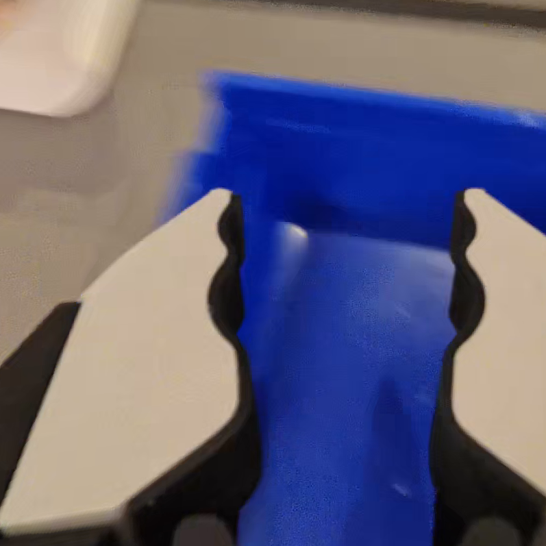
**Distance to the spot at (418, 227) exceeds distance to the blue bin @ (534, 183) by how much? Tell me briefly.**
Approximately 5.8 cm.

**how far away is the blue bin @ (534, 183) from the spot at (511, 513)
Tell me briefly.**
approx 19.0 cm

**Is the spot at (1, 114) further back in the scene than the spot at (507, 216)?**
yep

**Judging by depth only, is the spot at (511, 513) nearer to the viewer than the spot at (325, 222)?**
yep

**At what distance from the camera does the spot at (14, 158) appear? Tell me briefly.**
It's 36.3 cm away.

